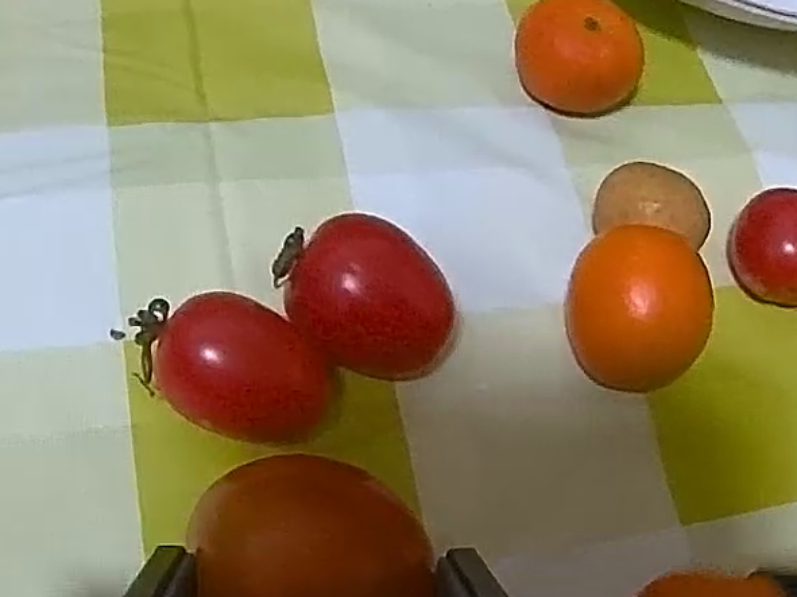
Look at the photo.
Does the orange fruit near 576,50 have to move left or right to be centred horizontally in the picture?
left

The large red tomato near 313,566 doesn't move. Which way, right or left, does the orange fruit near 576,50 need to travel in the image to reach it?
left

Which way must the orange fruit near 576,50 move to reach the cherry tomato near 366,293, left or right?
left

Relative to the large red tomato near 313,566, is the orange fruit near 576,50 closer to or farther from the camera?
farther

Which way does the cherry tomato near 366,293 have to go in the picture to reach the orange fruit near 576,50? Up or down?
up

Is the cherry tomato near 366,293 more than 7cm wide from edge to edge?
no

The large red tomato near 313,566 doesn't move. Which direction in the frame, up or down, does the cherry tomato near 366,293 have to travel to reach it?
down

